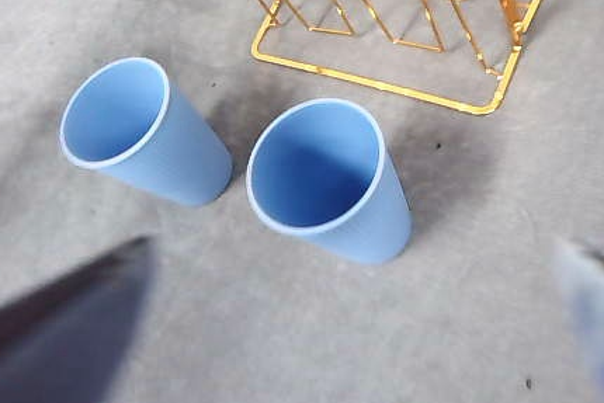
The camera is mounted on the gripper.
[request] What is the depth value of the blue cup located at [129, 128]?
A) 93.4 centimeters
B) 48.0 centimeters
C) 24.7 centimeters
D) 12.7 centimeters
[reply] B
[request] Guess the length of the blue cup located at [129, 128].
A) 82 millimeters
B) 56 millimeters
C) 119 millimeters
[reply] C
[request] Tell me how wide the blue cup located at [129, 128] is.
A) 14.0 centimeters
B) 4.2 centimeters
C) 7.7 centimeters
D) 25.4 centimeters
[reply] C
